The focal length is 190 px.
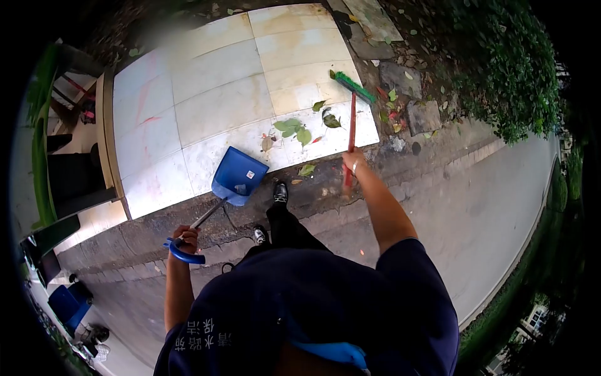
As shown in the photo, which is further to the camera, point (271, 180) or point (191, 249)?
point (271, 180)

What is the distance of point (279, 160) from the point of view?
1.06 metres

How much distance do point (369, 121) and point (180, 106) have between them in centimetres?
117.9

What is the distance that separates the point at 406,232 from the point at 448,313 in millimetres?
202

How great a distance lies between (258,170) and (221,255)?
660 millimetres

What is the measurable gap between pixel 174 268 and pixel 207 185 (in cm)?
73.8

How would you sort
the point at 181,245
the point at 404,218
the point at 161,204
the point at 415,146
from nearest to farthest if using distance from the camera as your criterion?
1. the point at 404,218
2. the point at 181,245
3. the point at 161,204
4. the point at 415,146

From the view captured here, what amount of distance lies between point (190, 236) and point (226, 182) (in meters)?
0.61

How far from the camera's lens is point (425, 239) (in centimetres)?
158.3

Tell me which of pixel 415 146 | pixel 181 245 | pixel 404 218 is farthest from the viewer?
pixel 415 146

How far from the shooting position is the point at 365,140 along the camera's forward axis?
1123 millimetres

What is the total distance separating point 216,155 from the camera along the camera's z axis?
99.2 cm

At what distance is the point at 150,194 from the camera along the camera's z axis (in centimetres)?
93.3

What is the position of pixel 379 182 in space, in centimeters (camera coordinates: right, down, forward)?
(17.0, -1.4, 40.9)

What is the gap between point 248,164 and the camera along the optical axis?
101.7 cm

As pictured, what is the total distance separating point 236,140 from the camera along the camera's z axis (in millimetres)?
1012

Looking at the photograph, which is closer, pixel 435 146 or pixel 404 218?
pixel 404 218

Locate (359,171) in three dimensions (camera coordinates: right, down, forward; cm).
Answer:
(14.0, -4.3, 46.6)

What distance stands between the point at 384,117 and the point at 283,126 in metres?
0.68

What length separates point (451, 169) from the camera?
4.797 ft

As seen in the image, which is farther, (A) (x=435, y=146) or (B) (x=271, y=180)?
(A) (x=435, y=146)

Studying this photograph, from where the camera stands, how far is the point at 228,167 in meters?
1.00

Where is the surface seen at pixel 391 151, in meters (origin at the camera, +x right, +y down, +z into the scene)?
(0.603, -0.253, 1.202)
